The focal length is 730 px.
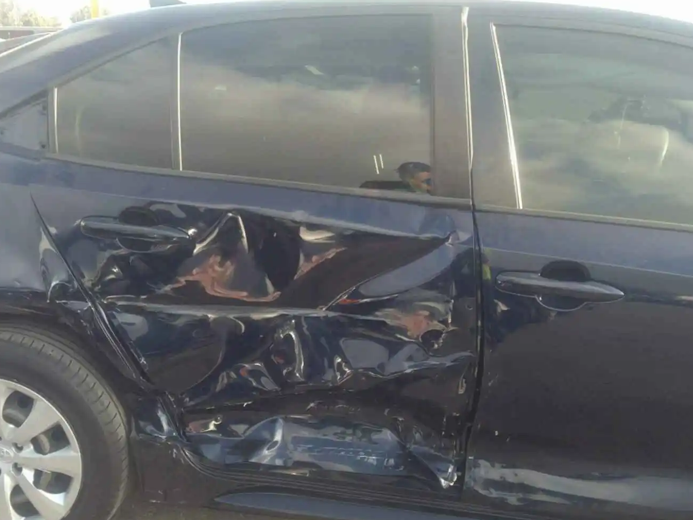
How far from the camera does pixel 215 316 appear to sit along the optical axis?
1.99 metres

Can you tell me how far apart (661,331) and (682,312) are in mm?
68

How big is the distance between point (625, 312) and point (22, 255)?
5.27ft

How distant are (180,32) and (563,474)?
1649 millimetres

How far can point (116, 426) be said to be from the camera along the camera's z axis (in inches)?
81.2

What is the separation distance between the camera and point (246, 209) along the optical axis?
1.96m

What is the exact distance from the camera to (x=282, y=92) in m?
2.08

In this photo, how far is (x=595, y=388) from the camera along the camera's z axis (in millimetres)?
1923

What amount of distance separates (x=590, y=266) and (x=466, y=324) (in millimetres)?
336

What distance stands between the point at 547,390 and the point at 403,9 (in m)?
1.12

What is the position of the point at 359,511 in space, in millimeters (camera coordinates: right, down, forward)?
(37, 716, 2063)

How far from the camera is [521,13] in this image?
2.05 metres

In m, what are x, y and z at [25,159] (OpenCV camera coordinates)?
(-0.92, -0.29, 2.06)

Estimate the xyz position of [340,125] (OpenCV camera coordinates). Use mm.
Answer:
(-17, -370, 2033)

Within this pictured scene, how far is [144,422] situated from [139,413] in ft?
0.09

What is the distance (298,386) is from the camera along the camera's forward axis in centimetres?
203

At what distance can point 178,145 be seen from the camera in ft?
6.72

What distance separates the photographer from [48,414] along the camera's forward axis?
2.05 m
